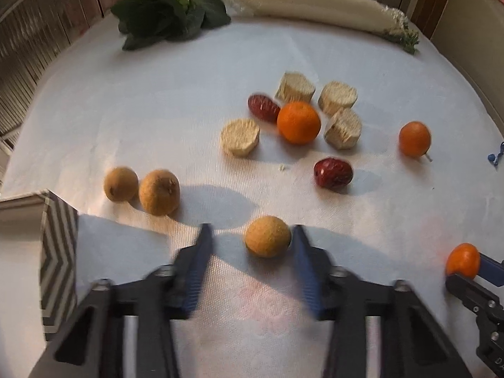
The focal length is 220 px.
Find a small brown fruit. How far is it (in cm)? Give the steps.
Pixel: (160, 194)
Endpoints: (157, 169), (161, 215)
Span in the image = sqrt((161 - 157)^2 + (215 - 169)^2) = 46 px
Physical span: about 2.7 cm
Distance = focal length * physical span / span in the image = 220 * 2.7 / 46 = 12.9 cm
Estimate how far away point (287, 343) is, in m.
0.099
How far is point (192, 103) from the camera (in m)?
0.179
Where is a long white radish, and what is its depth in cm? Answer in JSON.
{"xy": [292, 0], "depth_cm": 23.8}
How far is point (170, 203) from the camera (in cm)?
12.3
